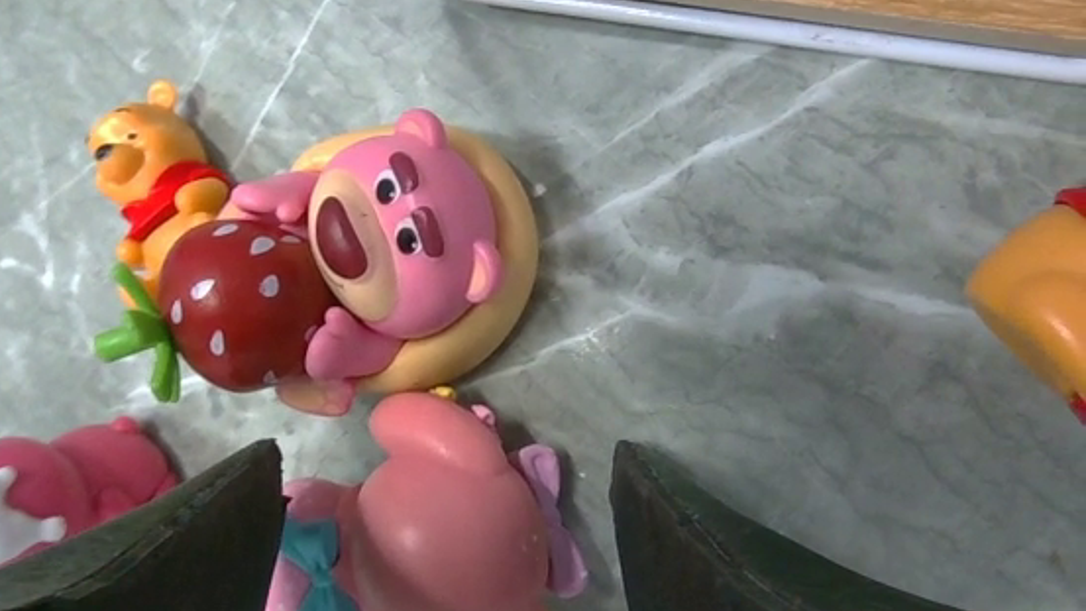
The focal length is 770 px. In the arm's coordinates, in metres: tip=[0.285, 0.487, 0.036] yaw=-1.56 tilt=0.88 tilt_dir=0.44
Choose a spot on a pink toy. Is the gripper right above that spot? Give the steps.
Pink toy: pixel (438, 555)
Spot straight below the gripper: (444, 460)
Gap right in the picture ≈ 0.007 m
Gap up in the picture ≈ -0.013 m
Picture right, in the arm's axes = (cos(yaw), sin(yaw)) = (cos(-1.56), sin(-1.56)) = (0.011, -1.000)
Picture up, in the arm's axes = (-sin(yaw), cos(yaw)) = (1.000, 0.011)
Move = gap right · picture right + gap up · picture up = 0.007 · (0.011, -1.000) + (-0.013) · (1.000, 0.011) = (-0.013, -0.007) m
Target = tip + move = (0.285, 0.487) + (-0.013, -0.007) = (0.272, 0.480) m
Length of the move = √((-0.013)² + (-0.007)²) = 0.015 m
Lined up (within 0.02 m)? 0.015 < 0.02, so yes
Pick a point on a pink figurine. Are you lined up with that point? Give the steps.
Pink figurine: pixel (399, 213)
Spot straight below the gripper: (444, 460)
Gap right in the picture ≈ 0.001 m
Gap up in the picture ≈ 0.045 m
Picture right, in the arm's axes = (cos(yaw), sin(yaw)) = (cos(-1.56), sin(-1.56)) = (0.011, -1.000)
Picture up, in the arm's axes = (-sin(yaw), cos(yaw)) = (1.000, 0.011)
Move = gap right · picture right + gap up · picture up = 0.001 · (0.011, -1.000) + 0.045 · (1.000, 0.011) = (0.045, -0.001) m
Target = tip + move = (0.285, 0.487) + (0.045, -0.001) = (0.330, 0.486) m
Length of the move = √(0.045² + (-0.001)²) = 0.045 m
Lined up (within 0.02 m)? 0.045 ≥ 0.02, so no
